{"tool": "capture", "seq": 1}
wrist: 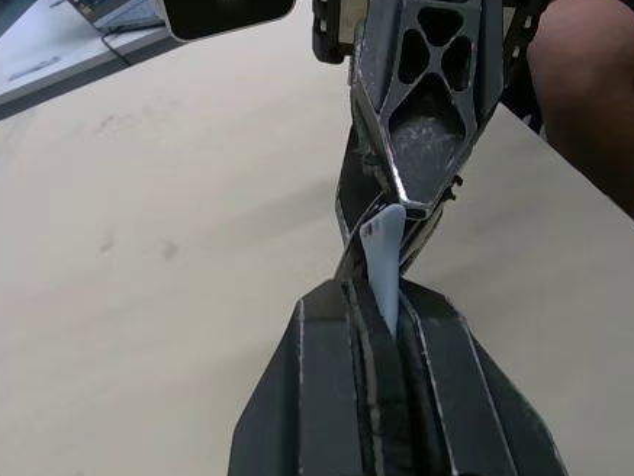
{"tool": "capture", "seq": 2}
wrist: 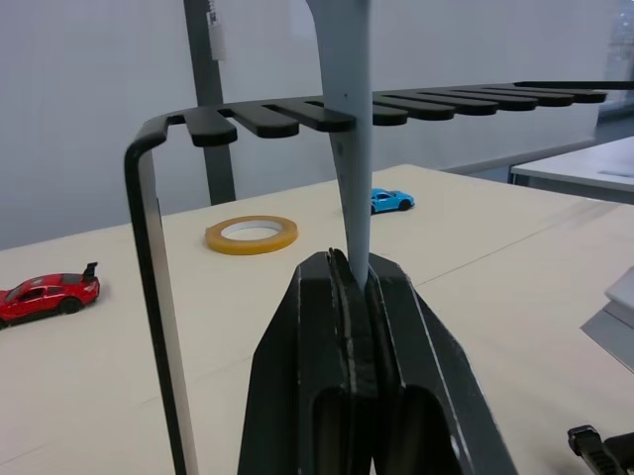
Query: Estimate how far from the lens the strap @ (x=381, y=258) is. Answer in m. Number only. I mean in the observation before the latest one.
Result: 0.079
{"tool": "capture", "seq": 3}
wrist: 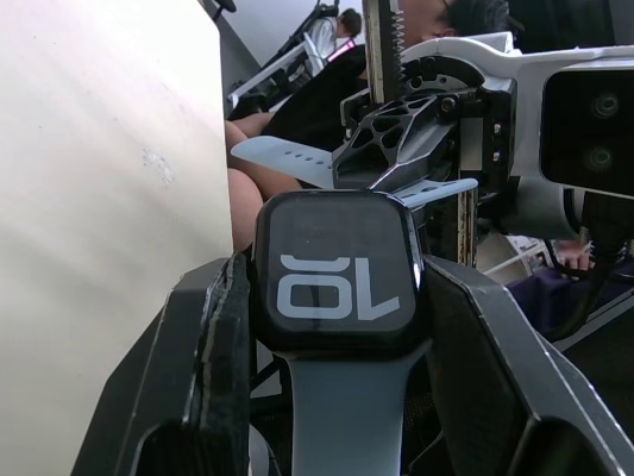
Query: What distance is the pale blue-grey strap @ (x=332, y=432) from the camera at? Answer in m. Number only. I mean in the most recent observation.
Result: 0.089
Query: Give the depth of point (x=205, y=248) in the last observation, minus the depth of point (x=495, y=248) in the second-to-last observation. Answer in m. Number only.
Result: -0.171
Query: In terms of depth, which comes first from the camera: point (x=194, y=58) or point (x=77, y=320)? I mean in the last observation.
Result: point (x=77, y=320)
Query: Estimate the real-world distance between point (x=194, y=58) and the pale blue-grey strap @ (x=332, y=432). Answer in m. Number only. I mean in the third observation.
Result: 0.424
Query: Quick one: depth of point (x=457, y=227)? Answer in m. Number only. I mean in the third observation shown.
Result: 0.151
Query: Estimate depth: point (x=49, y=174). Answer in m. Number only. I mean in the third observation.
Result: 0.176
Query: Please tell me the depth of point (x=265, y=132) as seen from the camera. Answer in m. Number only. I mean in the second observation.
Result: 0.064
